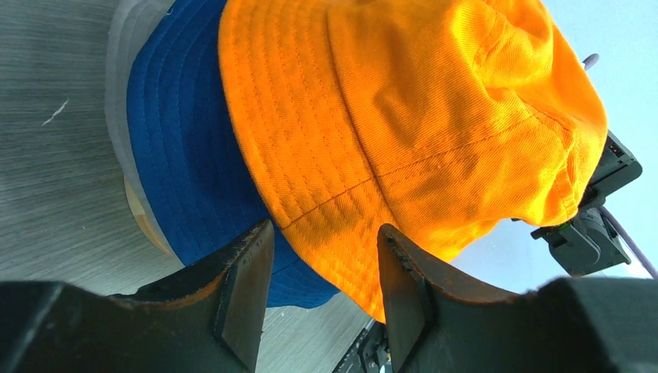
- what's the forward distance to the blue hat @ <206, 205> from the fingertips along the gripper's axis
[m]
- 0.015 metres
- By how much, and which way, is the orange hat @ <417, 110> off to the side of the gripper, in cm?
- 3.9 centimetres to the right
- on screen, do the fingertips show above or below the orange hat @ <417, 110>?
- Below
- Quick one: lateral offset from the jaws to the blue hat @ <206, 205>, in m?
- 0.056 metres to the left
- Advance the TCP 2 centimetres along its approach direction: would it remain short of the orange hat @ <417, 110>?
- Yes
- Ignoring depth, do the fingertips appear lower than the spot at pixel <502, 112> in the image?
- Yes
